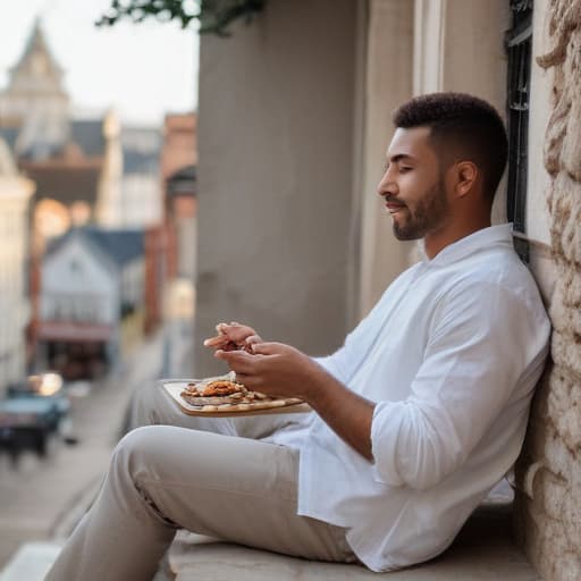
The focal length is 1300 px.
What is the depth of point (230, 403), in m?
2.303
